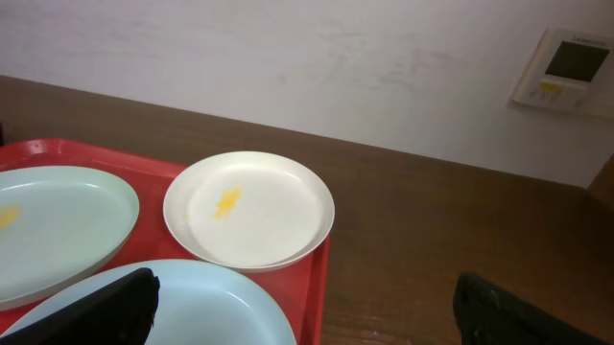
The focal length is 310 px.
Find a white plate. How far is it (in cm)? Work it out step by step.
Pixel: (250, 205)
Edges: (163, 211), (333, 211)
Apparent size = 333 - 163 = 170 px
True size ≈ 18.5 cm
Distance from the camera = focal length × true size / apparent size = 310 × 18.5 / 170 = 33.7 cm
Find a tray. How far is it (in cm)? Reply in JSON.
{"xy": [295, 283], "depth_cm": 29.6}
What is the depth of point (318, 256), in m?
0.320
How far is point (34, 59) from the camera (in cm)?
59.8
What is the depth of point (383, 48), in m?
0.538
